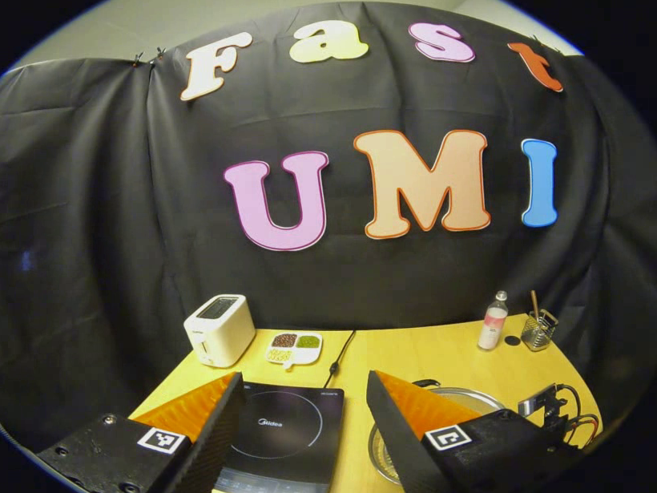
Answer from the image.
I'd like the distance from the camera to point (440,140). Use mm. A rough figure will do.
554

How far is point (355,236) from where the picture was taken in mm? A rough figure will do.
650

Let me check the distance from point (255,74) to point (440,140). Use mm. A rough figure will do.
539

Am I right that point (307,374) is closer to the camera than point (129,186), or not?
yes

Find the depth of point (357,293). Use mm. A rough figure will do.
692

